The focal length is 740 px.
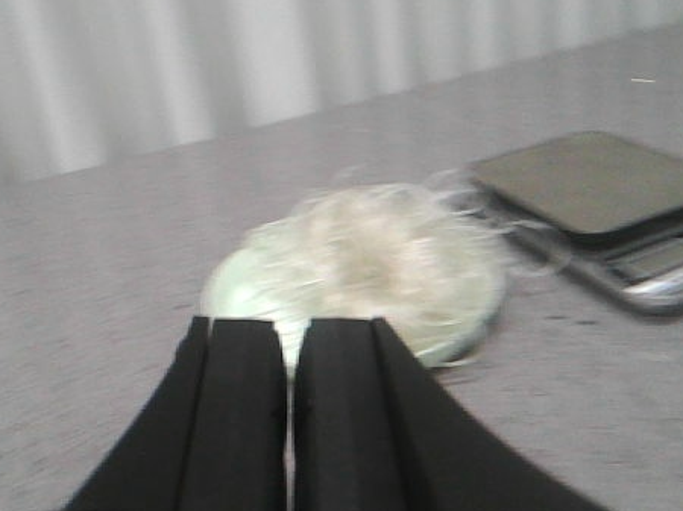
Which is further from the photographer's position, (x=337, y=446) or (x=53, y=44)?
(x=53, y=44)

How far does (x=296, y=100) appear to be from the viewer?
0.857 m

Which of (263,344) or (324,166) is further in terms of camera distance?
(324,166)

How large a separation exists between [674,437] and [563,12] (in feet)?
2.440

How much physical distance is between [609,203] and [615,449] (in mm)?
195

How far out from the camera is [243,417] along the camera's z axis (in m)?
0.091

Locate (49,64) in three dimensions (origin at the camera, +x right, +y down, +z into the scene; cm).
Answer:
(-29.6, -19.3, 72.7)

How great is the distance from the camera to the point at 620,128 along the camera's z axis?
72.8cm

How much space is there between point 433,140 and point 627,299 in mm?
351

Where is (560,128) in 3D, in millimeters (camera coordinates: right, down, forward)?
(216, -126, 746)

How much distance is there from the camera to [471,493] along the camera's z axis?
7.4 centimetres

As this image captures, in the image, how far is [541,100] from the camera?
32.63 inches

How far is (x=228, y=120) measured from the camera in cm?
85.4

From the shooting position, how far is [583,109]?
78.8 cm

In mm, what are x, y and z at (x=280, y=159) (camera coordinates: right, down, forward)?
(-63, -98, 757)

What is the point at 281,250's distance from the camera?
1.624 ft

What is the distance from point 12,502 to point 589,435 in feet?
0.921

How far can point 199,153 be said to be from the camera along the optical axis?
2.636 ft

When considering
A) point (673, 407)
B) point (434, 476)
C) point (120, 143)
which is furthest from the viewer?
point (120, 143)

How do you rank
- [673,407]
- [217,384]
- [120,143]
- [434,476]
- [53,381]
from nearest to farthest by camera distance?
[434,476] < [217,384] < [673,407] < [53,381] < [120,143]

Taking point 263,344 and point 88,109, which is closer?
point 263,344

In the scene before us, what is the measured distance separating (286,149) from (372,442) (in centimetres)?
70.8
